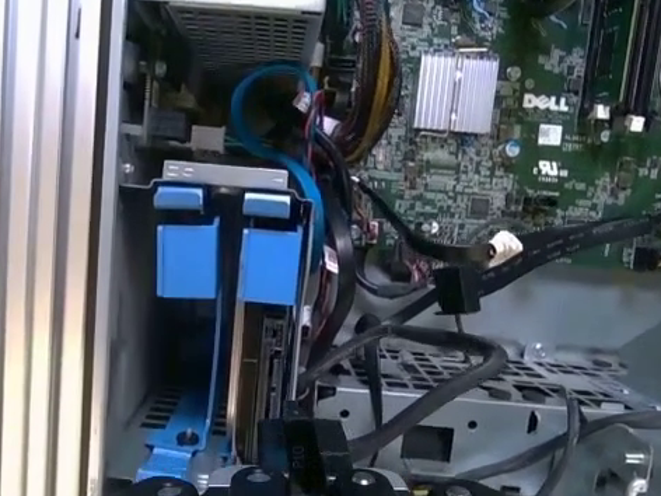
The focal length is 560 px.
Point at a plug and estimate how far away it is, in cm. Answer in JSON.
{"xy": [451, 290], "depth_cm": 15.8}
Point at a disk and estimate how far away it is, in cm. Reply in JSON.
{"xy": [268, 363], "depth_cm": 20.7}
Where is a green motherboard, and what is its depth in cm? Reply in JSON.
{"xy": [534, 98], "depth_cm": 31.5}
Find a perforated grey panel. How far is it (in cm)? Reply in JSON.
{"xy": [464, 415], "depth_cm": 26.1}
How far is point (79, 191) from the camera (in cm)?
35.2
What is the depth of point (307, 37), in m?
0.203
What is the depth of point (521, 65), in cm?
31.3
